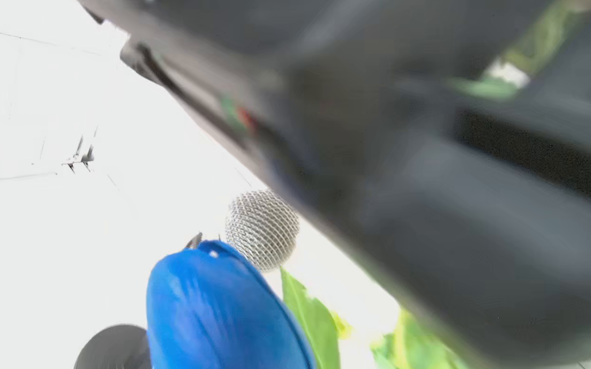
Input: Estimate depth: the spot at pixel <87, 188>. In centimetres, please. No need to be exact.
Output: ~49 cm
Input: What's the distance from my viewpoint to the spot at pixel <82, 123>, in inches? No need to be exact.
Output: ~19 in
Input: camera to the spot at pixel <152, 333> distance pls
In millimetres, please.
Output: ~70 mm
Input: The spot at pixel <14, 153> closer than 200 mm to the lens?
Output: no
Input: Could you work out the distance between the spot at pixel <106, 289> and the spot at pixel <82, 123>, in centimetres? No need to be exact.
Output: ~26 cm
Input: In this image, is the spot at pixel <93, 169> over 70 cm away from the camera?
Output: no
